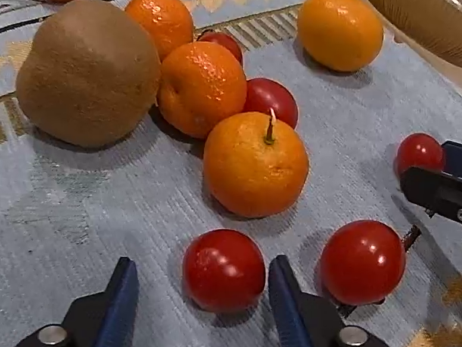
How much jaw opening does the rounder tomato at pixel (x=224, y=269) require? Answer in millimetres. About 27mm.
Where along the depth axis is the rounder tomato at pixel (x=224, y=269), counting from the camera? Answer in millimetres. About 111mm.
